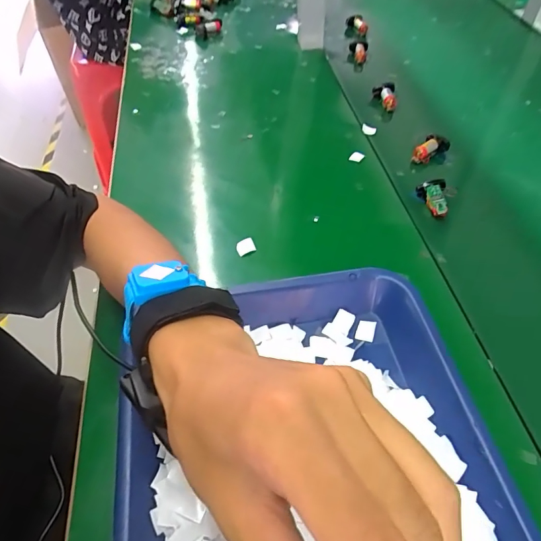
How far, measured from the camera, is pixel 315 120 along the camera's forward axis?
59.1 centimetres

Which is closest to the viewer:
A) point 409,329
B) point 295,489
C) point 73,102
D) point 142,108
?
point 295,489

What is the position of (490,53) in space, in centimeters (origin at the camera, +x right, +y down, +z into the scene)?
(39.0, -38.4, 72.8)

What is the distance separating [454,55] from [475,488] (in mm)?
733

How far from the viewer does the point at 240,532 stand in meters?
0.136

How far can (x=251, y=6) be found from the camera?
927mm

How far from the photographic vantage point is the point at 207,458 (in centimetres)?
14.9

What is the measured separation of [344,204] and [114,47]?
1.051 meters

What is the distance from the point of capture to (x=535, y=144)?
56.4cm

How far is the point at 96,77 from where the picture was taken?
1.299 m

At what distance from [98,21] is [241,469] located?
4.395 feet

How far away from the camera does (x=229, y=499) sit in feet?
0.464

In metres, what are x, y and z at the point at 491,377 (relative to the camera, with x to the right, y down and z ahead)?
(0.202, 0.098, 0.375)

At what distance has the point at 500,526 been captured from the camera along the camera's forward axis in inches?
10.16

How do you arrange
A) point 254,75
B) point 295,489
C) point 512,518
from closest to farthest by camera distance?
point 295,489 → point 512,518 → point 254,75

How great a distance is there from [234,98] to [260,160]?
160mm

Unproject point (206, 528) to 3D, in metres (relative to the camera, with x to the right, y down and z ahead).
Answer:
(-0.041, 0.164, 0.262)

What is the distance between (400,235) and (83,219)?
0.323 metres

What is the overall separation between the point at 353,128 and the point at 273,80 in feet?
0.593

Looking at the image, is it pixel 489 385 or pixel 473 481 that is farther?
pixel 489 385

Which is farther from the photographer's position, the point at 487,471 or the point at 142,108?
the point at 142,108

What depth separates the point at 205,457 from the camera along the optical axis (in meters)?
0.150

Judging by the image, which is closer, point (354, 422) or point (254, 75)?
point (354, 422)
